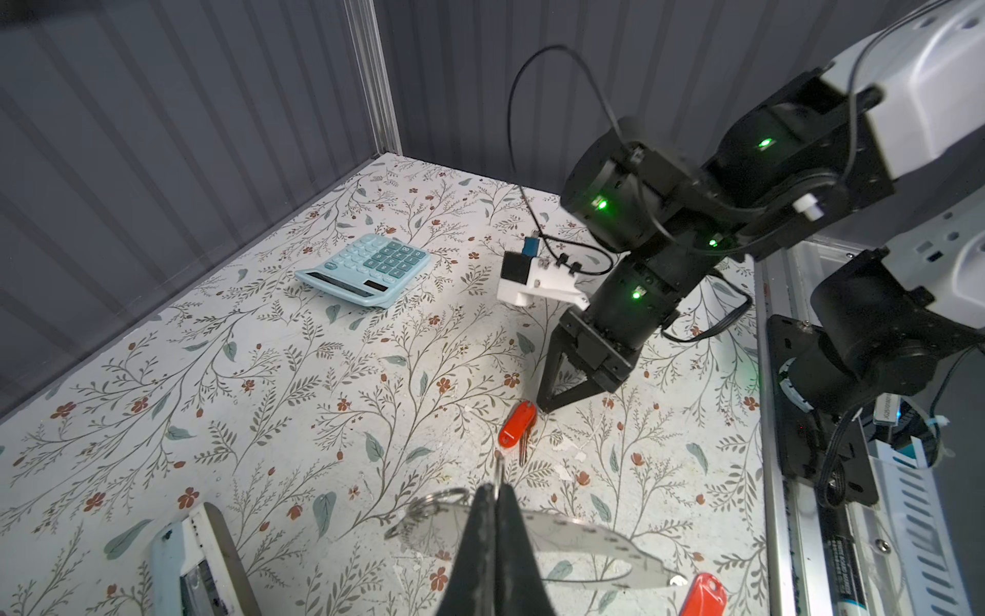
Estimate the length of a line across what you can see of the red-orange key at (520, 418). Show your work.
True size: about 4.9 cm
Opposite edges: (502, 445), (532, 402)
Apparent size = sqrt((532 - 502)^2 + (445 - 402)^2) = 52 px
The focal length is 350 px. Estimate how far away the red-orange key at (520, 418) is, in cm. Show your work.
Depth = focal length * true size / apparent size = 350 * 4.9 / 52 = 33.0 cm
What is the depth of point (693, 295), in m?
0.468
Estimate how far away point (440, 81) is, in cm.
65.3
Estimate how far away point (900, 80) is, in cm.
17.6
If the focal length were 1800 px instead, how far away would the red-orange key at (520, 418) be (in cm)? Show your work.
Depth = focal length * true size / apparent size = 1800 * 4.9 / 52 = 169.6 cm
